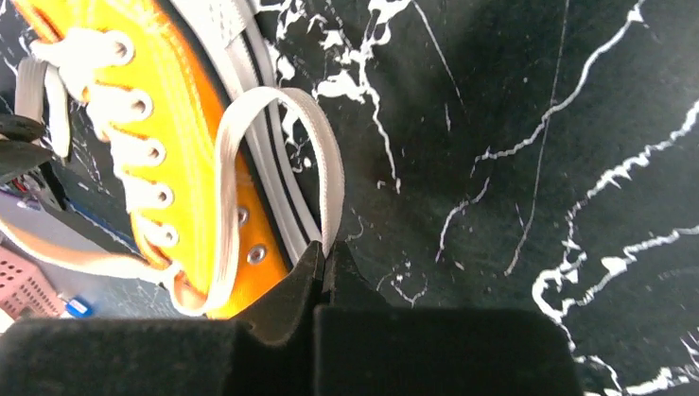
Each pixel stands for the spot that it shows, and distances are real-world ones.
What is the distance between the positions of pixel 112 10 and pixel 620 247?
173 millimetres

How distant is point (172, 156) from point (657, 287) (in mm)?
169

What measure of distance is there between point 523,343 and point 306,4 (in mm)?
128

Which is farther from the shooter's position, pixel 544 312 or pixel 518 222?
pixel 544 312

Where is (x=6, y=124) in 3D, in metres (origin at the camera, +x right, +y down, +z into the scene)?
(-0.123, -0.026, 0.146)

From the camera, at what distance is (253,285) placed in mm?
168

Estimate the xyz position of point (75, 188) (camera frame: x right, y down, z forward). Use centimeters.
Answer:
(-24.0, -0.8, 35.6)

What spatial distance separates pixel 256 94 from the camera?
0.13 meters

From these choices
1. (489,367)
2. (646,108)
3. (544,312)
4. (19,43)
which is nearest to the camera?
(489,367)

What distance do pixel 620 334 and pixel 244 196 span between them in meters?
0.15

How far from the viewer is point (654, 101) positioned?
103 millimetres

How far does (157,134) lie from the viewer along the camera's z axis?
0.442 feet

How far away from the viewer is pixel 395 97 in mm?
139

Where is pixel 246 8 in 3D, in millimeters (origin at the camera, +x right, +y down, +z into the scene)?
(-34, -63, 137)

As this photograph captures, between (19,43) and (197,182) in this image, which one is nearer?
(197,182)

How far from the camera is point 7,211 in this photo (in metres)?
0.53

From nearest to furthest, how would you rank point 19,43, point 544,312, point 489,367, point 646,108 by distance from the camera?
point 489,367 < point 646,108 < point 544,312 < point 19,43

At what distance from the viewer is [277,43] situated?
148mm

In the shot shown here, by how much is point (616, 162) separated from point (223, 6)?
0.415ft

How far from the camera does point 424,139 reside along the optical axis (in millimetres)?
144

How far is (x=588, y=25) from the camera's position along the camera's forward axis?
0.325 ft

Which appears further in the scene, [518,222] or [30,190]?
[30,190]
